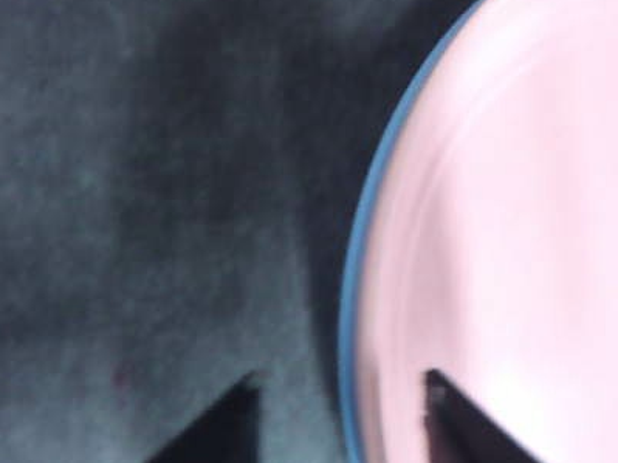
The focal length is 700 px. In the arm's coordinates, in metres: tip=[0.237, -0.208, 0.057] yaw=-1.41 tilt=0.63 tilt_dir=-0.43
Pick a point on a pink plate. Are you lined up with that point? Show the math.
Pink plate: at (600, 228)
Where the gripper would land if lowered straight down: (290, 382)
Error right in the image ~ 0.082 m
Error up in the image ~ 0.037 m
Image right, in the arm's axes = (cos(yaw), sin(yaw)) = (cos(-1.41), sin(-1.41)) = (0.160, -0.987)
Image up, in the arm's axes = (-sin(yaw), cos(yaw)) = (0.987, 0.160)
Move = error right * image right + error up * image up = 0.082 * (0.160, -0.987) + 0.037 * (0.987, 0.160) = (0.050, -0.075) m
Target = tip + move = (0.237, -0.208) + (0.050, -0.075) = (0.287, -0.283) m
Distance to move = sqrt(0.050**2 + (-0.075)**2) = 0.090 m
Lined up (within 0.02 m)? 0.090 >= 0.02, so no
